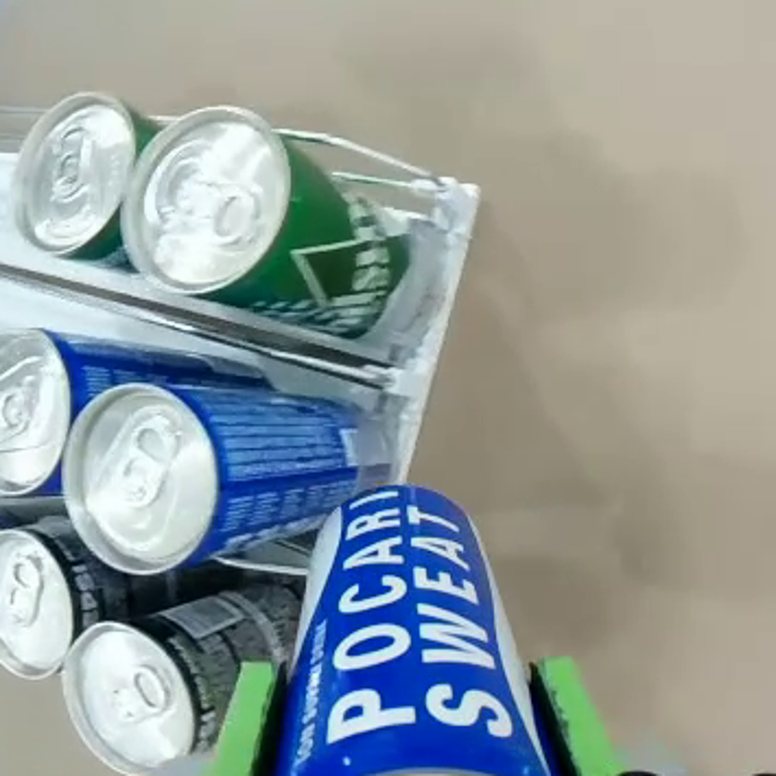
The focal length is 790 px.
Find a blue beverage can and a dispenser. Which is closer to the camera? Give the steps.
Blue beverage can: pixel (396, 676), depth ≈ 12.1 cm
Dispenser: pixel (433, 252), depth ≈ 30.3 cm
Depths: 12.1 < 30.3
Closer to the camera: blue beverage can
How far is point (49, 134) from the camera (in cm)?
21.0
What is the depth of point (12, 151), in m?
0.389
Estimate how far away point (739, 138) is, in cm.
27.9
